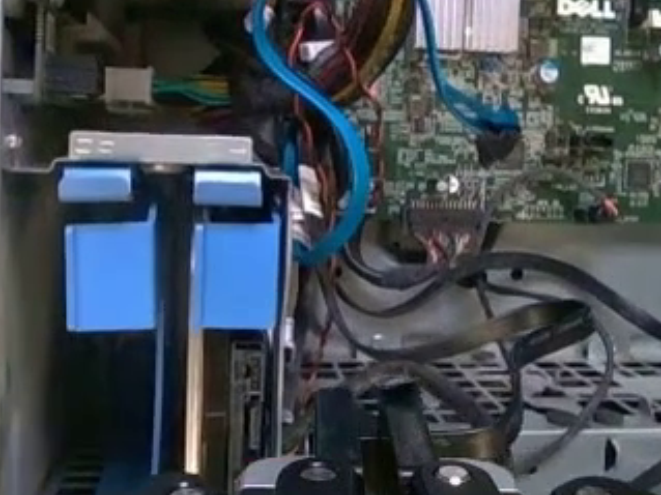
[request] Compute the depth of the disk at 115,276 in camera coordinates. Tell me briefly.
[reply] It's 19.8 cm away.
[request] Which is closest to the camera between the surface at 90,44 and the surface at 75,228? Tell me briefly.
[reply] It's the surface at 75,228.
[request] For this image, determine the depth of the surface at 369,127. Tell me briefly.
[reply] Estimated at 33.9 cm.
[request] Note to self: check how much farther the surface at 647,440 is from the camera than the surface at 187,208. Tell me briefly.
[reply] Just about 7.6 cm.
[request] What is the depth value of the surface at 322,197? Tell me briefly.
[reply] Roughly 28.2 cm from the viewpoint.
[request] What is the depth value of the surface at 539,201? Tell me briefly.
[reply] About 35.6 cm.
